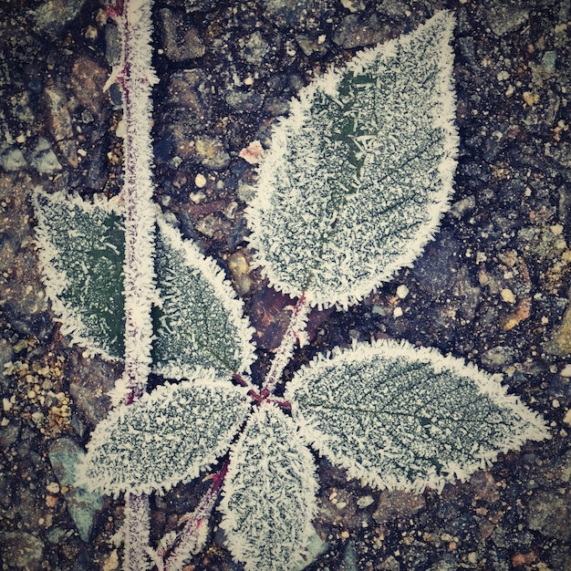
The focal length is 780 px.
Let me know the depth of the plant stem @ column 287, row 345. Answer: 0.146 metres
Need to know how long the gray stone @ column 75, row 494 is before moving on. Answer: 0.020 metres
What's the minimum gripper opening that fits around the gray stone @ column 75, row 494? Answer: 0.007 metres
length the plant stem @ column 287, row 345 please Answer: 0.021 metres
